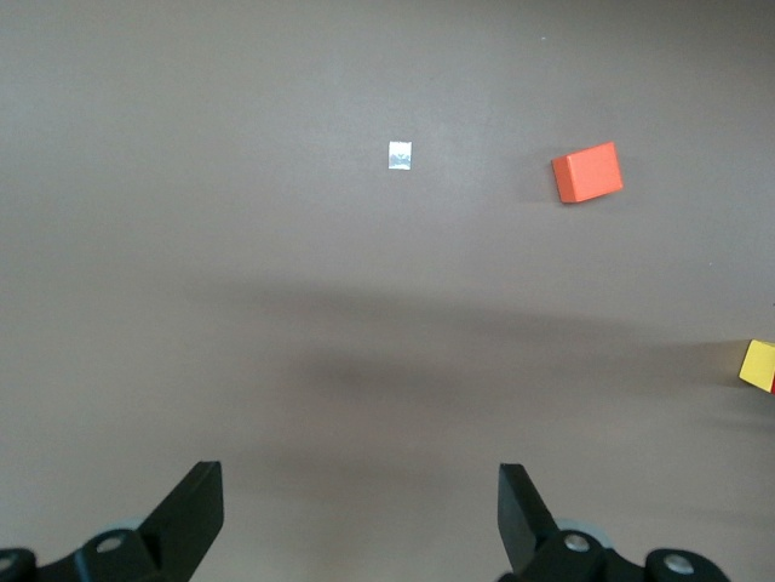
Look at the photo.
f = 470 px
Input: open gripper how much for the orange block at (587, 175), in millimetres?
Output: 61 millimeters.
